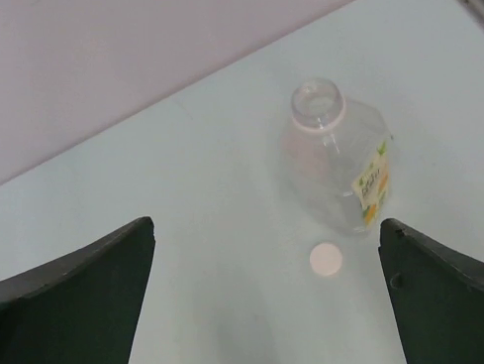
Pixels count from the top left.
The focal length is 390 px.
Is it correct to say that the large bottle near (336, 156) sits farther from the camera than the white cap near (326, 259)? no
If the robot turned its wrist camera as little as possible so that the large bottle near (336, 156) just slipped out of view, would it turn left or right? left
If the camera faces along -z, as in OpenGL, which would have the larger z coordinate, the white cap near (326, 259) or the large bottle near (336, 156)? the large bottle
